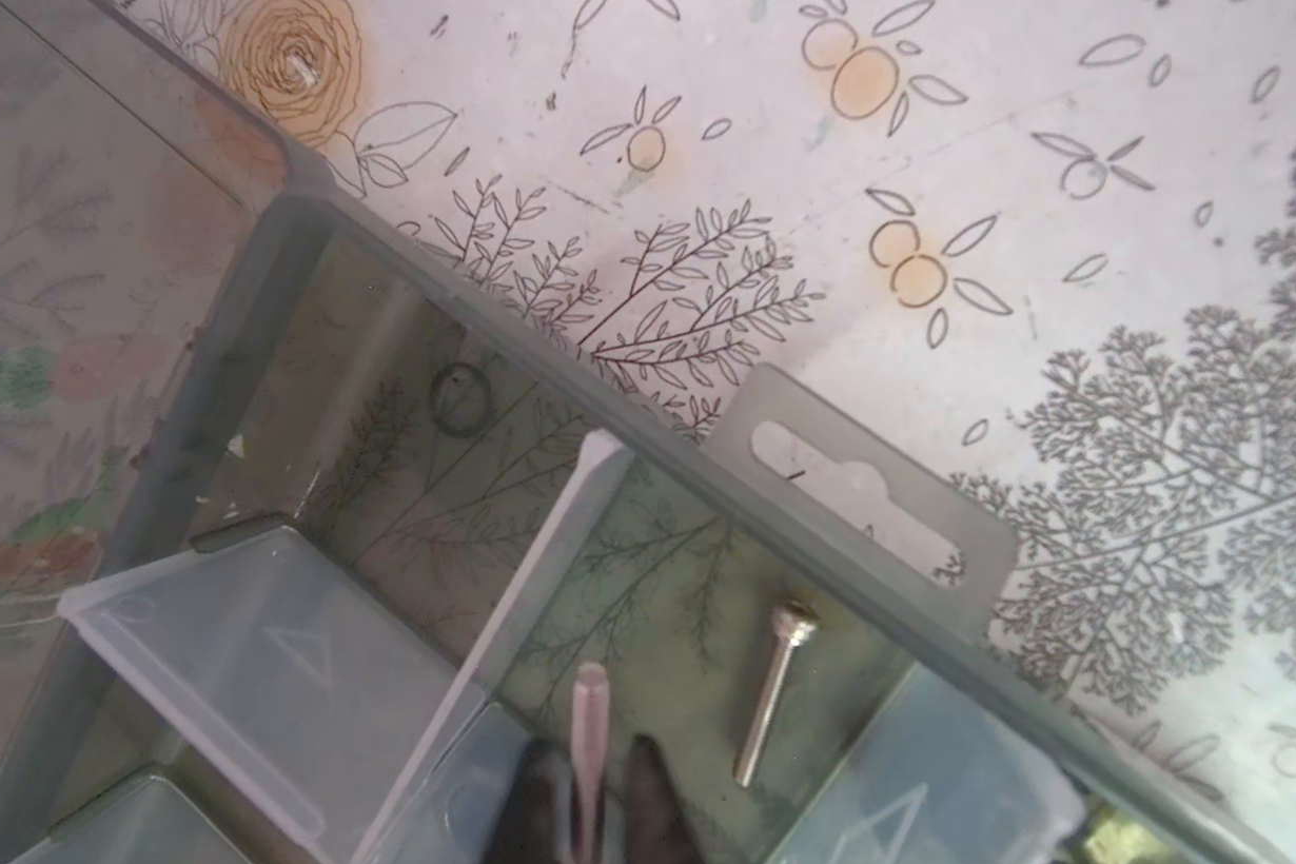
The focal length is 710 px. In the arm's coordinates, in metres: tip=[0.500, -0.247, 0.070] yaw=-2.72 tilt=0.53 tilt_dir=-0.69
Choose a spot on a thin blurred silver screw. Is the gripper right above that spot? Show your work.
Thin blurred silver screw: at (592, 712)
Spot straight below the gripper: (601, 762)
Error right in the picture ≈ -0.002 m
Error up in the picture ≈ 0.005 m
Picture right, in the arm's axes = (cos(yaw), sin(yaw)) = (cos(-2.72), sin(-2.72)) = (-0.912, -0.409)
Picture up, in the arm's axes = (-sin(yaw), cos(yaw)) = (0.409, -0.912)
Move = error right * picture right + error up * picture up = -0.002 * (-0.912, -0.409) + 0.005 * (0.409, -0.912) = (0.004, -0.004) m
Goal = tip + move = (0.500, -0.247) + (0.004, -0.004) = (0.504, -0.251) m
Length of the move = sqrt(0.004^2 + (-0.004)^2) = 0.006 m
Lined up (within 0.02 m)? 0.006 < 0.02, so yes
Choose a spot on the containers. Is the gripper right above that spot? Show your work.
Containers: at (664, 583)
Spot straight below the gripper: (601, 762)
Error right in the picture ≈ -0.001 m
Error up in the picture ≈ 0.008 m
Picture right, in the arm's axes = (cos(yaw), sin(yaw)) = (cos(-2.72), sin(-2.72)) = (-0.912, -0.409)
Picture up, in the arm's axes = (-sin(yaw), cos(yaw)) = (0.409, -0.912)
Move = error right * picture right + error up * picture up = -0.001 * (-0.912, -0.409) + 0.008 * (0.409, -0.912) = (0.004, -0.007) m
Goal = tip + move = (0.500, -0.247) + (0.004, -0.007) = (0.504, -0.254) m
Length of the move = sqrt(0.004^2 + (-0.007)^2) = 0.008 m
Lined up (within 0.02 m)? 0.008 < 0.02, so yes
